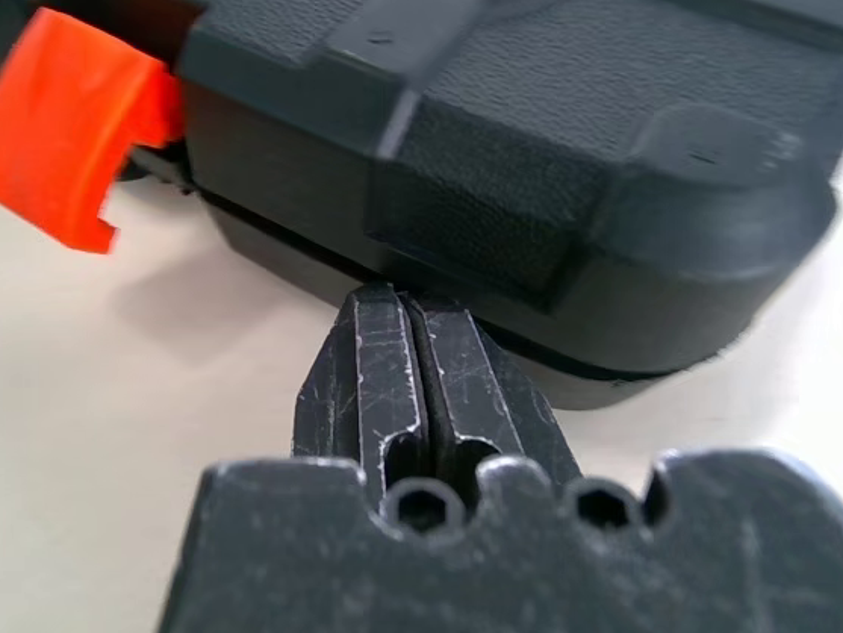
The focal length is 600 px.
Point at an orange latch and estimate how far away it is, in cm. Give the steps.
Location: (79, 97)
Opposite edges: (21, 214), (128, 44)
Size in the image = √((128 - 21)² + (214 - 44)²) = 201 px
True size ≈ 3.6 cm
Depth = focal length × true size / size in the image = 600 × 3.6 / 201 = 10.7 cm
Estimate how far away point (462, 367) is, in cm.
7.0
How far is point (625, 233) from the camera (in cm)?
7.7
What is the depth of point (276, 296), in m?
0.139
